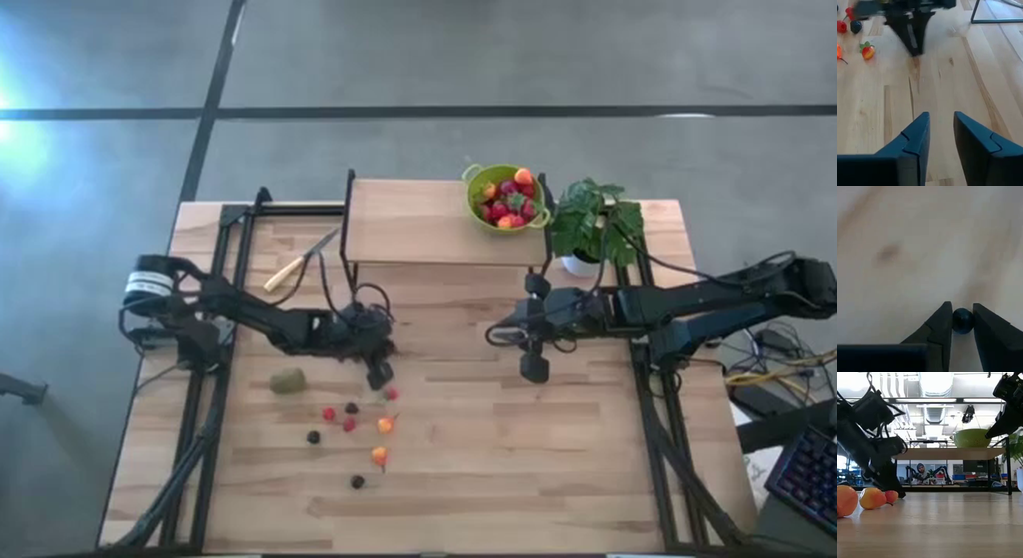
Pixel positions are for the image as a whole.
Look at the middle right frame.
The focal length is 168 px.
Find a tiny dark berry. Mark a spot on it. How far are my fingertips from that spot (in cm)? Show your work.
Where the fingertips would meet: pixel (962, 309), depth ≈ 11.0 cm
Tiny dark berry: pixel (962, 318), depth ≈ 9.4 cm
Forward = object depth - fingertip depth = 9.4 - 11.0 = -1.6 cm
Right of the fingertips ≈ -0.2 cm
Down from the fingertips ≈ 0.3 cm
Distance = sqrt(forward^2 + right^2 + down^2) = sqrt((-1.6)^2 + (-0.2)^2 + 0.3^2) = 1.6 cm
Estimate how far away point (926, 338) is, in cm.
6.2
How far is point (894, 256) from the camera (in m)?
0.12
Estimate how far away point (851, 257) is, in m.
0.11
